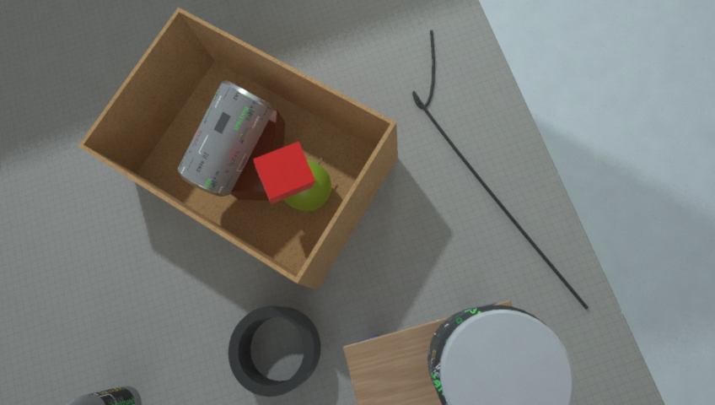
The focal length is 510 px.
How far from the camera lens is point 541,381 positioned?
293 millimetres

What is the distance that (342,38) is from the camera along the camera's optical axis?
0.707 metres

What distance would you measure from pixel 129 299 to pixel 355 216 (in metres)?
0.313

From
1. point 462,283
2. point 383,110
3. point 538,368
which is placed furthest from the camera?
point 383,110

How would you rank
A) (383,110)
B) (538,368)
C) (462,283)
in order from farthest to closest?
(383,110), (462,283), (538,368)

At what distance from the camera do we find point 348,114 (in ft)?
1.955

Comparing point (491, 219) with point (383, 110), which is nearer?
point (491, 219)

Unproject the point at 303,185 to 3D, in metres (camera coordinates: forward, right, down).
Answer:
(0.533, -0.056, -0.018)

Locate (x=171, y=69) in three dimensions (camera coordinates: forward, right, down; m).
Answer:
(0.641, -0.236, -0.168)

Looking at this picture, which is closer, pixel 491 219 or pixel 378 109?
pixel 491 219

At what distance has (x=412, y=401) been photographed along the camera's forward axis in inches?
15.90

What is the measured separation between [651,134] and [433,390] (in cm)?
139.0

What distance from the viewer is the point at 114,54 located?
735 mm

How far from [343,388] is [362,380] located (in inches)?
8.12

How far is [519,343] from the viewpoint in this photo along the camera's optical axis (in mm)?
299

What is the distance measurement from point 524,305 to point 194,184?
1.344 ft

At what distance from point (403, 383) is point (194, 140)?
352mm

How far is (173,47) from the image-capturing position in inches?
24.54

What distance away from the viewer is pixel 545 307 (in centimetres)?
60.1

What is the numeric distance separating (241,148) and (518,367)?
0.392m

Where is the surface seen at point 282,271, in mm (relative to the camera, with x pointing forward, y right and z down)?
(519, -77, 70)

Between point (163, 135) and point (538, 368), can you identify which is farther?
point (163, 135)

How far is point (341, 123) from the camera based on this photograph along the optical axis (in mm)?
648
